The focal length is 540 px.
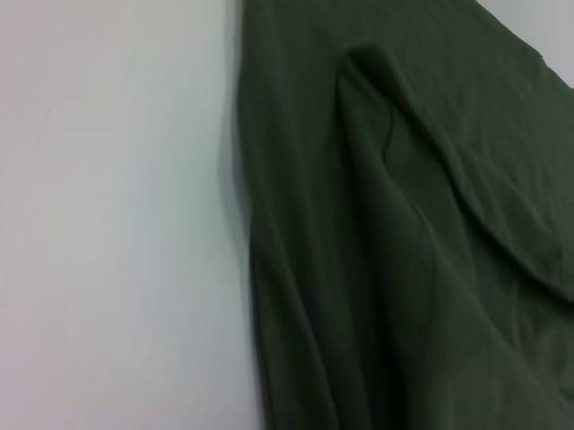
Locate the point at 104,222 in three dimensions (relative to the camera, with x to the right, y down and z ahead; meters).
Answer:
(-0.053, 0.001, 0.165)

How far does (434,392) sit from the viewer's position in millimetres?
224

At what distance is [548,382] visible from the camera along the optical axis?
0.293 m

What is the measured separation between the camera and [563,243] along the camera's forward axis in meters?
0.371

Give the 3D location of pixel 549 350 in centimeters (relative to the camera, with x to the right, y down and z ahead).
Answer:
(14.8, 7.3, 30.4)

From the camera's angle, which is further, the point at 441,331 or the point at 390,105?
the point at 390,105

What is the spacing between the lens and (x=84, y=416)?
142 millimetres

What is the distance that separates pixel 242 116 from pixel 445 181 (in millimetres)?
137

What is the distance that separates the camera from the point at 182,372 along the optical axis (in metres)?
0.164

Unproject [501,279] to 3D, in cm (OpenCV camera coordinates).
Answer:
(12.2, 3.3, 30.6)

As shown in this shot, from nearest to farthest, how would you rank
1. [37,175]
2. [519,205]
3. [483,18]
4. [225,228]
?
1. [37,175]
2. [225,228]
3. [519,205]
4. [483,18]

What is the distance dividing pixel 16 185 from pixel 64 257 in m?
0.023

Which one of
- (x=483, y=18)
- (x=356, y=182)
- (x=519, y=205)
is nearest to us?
(x=356, y=182)

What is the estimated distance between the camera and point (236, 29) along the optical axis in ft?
0.780

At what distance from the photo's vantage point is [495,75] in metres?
0.411

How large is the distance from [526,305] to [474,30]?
216mm

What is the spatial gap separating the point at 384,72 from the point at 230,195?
14.4cm

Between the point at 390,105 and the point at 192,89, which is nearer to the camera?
the point at 192,89

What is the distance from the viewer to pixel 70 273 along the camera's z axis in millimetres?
153

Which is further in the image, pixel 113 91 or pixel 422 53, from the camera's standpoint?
pixel 422 53

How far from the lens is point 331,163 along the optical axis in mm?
244

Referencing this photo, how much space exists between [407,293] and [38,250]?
5.91 inches

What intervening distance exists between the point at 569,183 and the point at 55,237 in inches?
15.55
